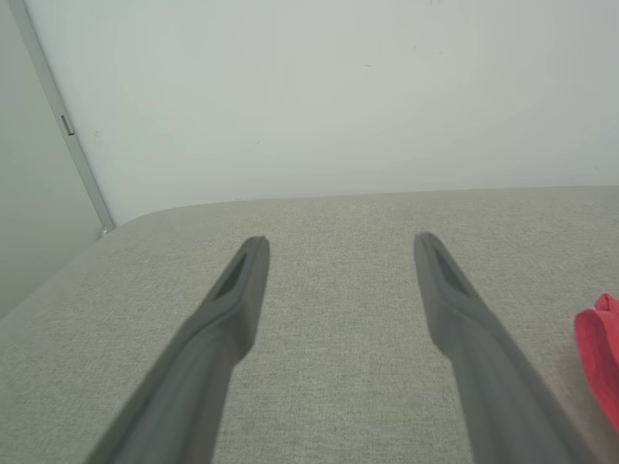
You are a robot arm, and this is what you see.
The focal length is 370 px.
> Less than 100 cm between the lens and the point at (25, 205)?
Yes
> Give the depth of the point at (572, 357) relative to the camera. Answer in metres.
0.224 m
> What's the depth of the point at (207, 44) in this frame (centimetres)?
61.6 cm
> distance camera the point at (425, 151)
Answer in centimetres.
63.6 cm
